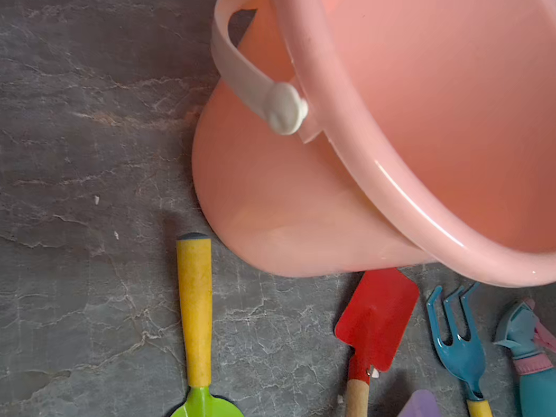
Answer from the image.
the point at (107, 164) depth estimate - 10.1 inches
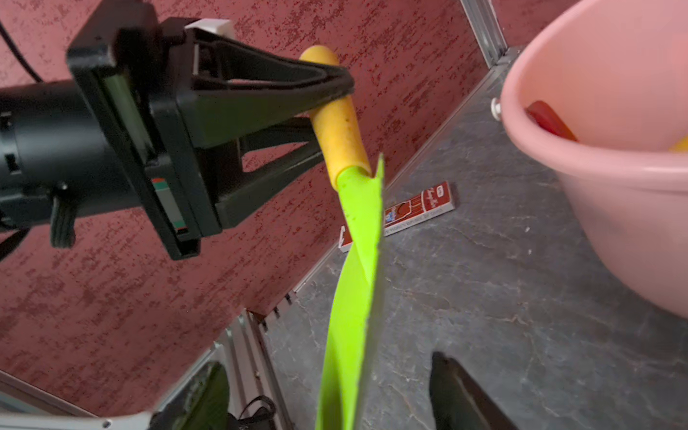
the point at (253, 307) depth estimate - 24.8 inches
